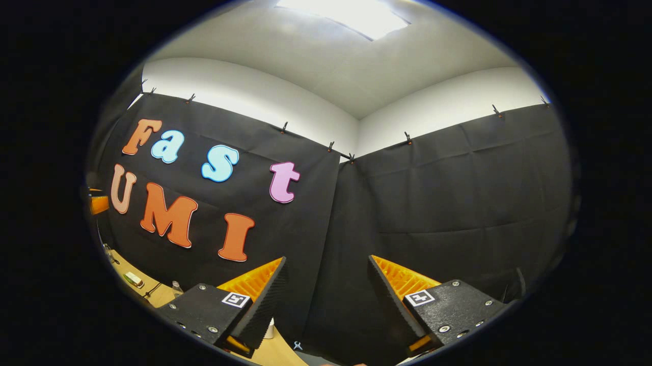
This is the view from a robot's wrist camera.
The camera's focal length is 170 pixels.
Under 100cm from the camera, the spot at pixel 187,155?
yes

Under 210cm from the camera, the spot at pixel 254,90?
yes

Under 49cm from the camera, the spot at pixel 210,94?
no

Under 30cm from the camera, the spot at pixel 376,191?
no

